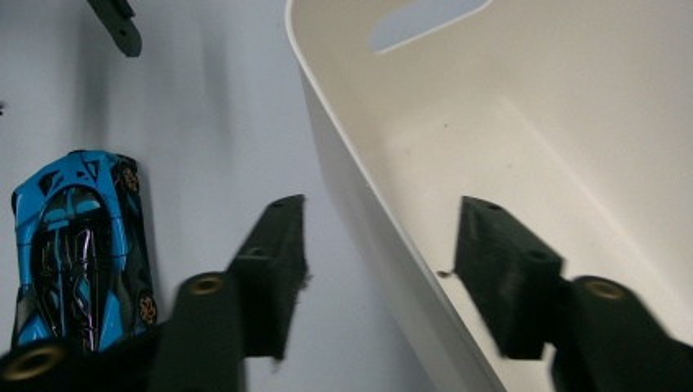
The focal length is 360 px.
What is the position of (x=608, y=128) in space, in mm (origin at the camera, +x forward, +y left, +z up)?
(231, -172, 44)

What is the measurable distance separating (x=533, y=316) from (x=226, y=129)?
24.8cm

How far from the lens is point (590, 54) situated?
223 millimetres

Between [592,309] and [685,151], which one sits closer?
[592,309]

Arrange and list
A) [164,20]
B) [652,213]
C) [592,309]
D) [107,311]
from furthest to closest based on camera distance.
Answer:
[164,20] → [652,213] → [107,311] → [592,309]

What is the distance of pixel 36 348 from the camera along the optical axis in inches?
2.15

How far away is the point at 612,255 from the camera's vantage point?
0.765ft

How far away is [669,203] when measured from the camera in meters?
0.215

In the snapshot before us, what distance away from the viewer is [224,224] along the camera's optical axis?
0.801ft

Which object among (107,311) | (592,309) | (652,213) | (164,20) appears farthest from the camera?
(164,20)

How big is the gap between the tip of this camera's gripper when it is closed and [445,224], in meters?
0.142

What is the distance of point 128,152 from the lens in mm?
263

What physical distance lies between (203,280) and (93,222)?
0.650 ft

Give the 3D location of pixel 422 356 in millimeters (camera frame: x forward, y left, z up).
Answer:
(200, -43, -91)

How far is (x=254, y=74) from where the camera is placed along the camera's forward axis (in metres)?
0.289

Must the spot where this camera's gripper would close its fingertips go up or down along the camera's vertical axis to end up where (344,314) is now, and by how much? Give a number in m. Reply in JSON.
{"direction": "down", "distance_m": 0.068}

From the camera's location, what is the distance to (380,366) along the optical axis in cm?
21.3

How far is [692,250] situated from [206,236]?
0.999ft

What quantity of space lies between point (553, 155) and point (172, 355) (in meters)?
0.277

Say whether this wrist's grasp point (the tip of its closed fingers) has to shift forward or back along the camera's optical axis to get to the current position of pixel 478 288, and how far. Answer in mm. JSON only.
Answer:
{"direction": "back", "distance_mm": 24}

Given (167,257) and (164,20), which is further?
(164,20)

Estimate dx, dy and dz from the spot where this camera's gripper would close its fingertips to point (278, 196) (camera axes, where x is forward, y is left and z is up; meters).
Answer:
(0.139, 0.057, 0.006)

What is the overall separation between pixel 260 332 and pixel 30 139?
0.301 metres

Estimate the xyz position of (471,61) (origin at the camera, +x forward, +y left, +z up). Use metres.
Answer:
(0.248, -0.088, 0.095)

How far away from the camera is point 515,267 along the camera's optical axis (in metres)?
0.072

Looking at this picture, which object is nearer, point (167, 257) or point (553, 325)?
point (553, 325)

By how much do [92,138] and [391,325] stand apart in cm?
25.8
